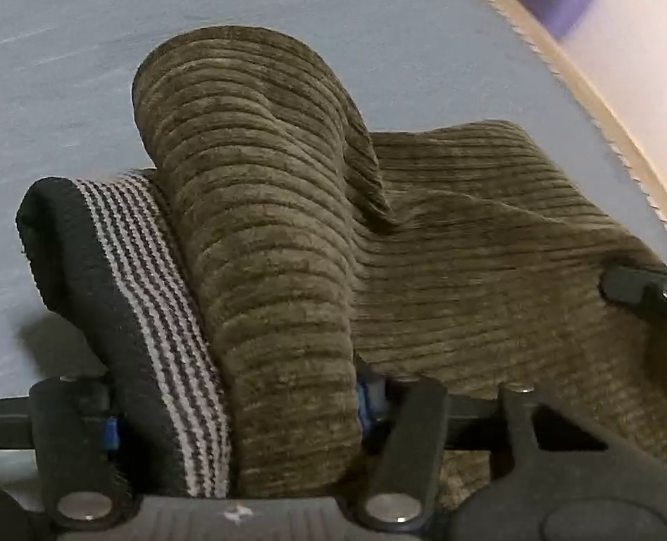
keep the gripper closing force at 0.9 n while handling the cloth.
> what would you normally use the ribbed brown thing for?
it looks like a piece of clothing, so it's normally for wearing.
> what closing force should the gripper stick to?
it should stick to 0.9 n.
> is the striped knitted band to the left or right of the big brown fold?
left
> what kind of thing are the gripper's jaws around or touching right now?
fabric
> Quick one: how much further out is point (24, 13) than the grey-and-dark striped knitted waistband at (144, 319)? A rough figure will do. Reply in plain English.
It's 19 centimetres farther away.
